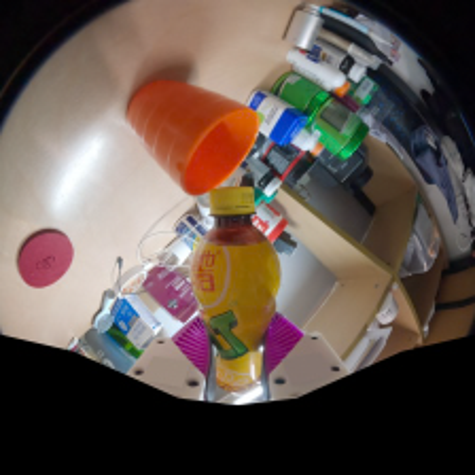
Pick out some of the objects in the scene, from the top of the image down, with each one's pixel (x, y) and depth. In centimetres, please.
green plastic bottle: [342, 132]; 22.4 cm
orange plastic cup: [196, 134]; 8.9 cm
purple box: [170, 289]; 44.5 cm
wooden shelf: [350, 308]; 38.3 cm
blue and white box: [130, 312]; 36.6 cm
green plastic bottle: [113, 331]; 39.2 cm

